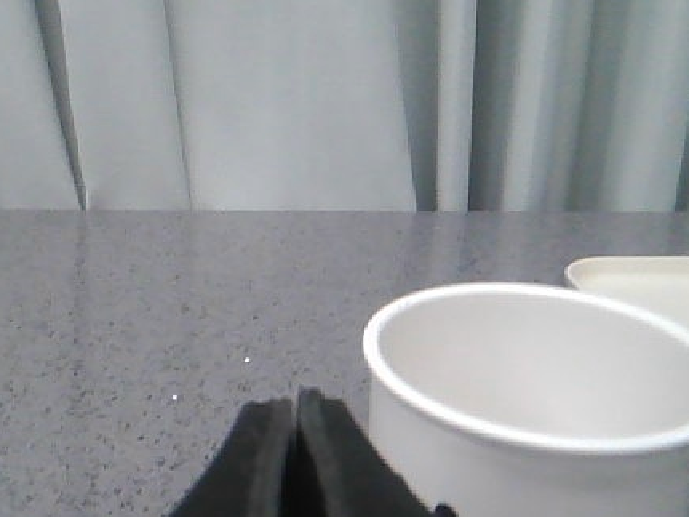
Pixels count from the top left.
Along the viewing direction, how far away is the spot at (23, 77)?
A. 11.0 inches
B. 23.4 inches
B

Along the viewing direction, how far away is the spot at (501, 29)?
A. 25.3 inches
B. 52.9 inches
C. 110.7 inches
A

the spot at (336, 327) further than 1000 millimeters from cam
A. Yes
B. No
B

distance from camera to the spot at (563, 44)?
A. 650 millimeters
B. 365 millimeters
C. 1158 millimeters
A

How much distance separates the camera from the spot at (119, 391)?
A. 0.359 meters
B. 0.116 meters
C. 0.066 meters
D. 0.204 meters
A

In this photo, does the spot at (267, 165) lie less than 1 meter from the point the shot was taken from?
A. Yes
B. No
A

